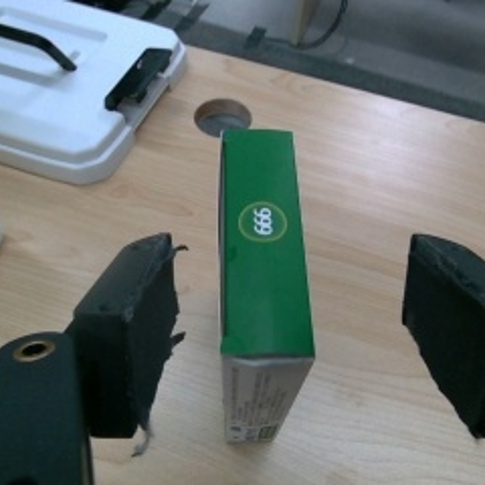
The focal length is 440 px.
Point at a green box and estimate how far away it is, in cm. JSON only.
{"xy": [267, 328], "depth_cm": 12.5}
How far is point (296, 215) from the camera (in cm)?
14.8
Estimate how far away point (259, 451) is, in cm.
23.7
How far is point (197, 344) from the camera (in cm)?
26.6
